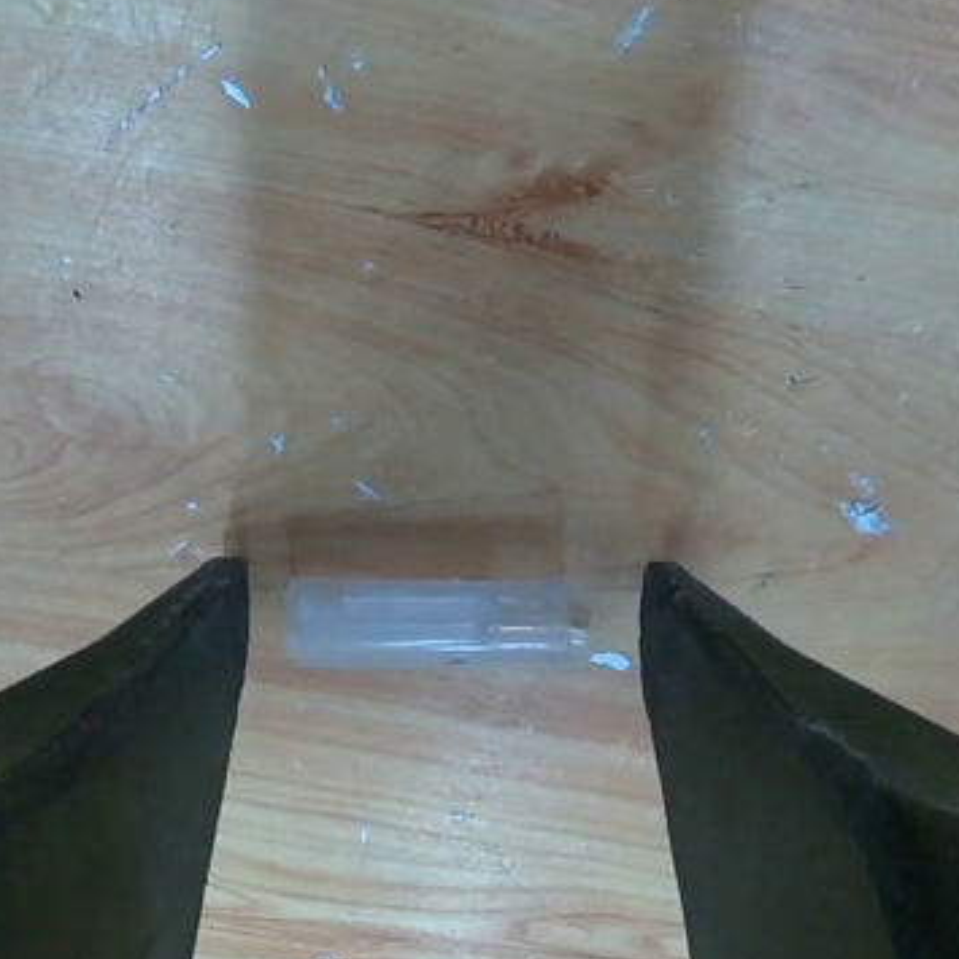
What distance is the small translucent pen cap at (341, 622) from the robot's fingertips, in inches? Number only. 0.4
